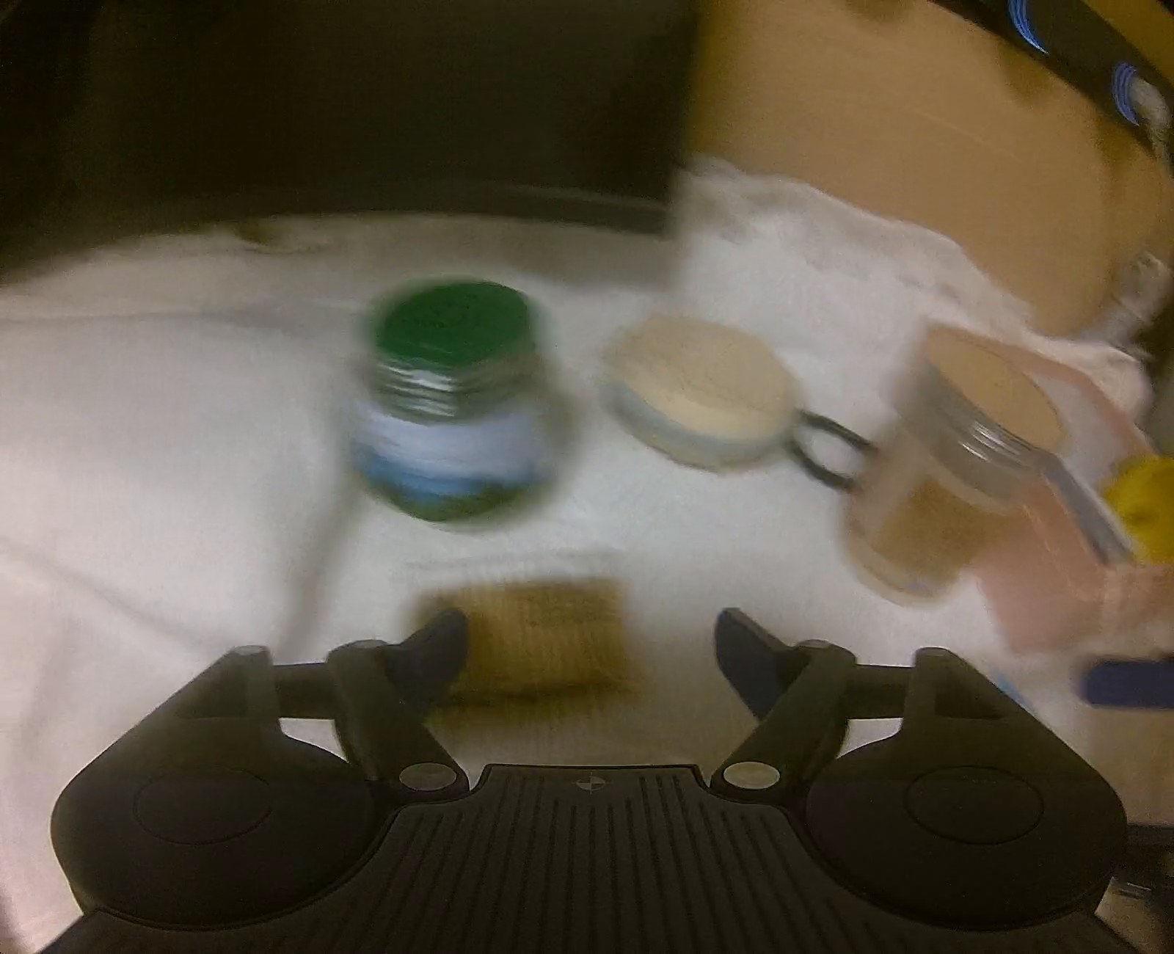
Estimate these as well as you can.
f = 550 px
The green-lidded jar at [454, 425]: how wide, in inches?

2.7in

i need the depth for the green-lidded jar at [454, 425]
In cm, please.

17.8cm

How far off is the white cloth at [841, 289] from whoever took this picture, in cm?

32.8cm

